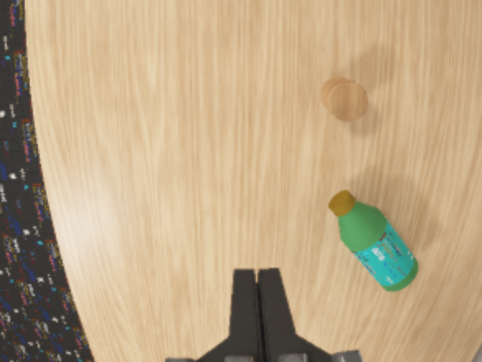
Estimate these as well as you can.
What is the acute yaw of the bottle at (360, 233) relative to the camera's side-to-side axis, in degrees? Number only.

47

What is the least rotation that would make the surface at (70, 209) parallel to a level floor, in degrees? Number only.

0

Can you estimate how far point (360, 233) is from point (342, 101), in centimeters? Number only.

15

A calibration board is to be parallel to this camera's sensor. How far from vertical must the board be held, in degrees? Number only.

68

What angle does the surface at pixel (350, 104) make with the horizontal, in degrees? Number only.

0

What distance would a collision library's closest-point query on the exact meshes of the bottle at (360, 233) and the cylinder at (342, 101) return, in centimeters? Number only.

9

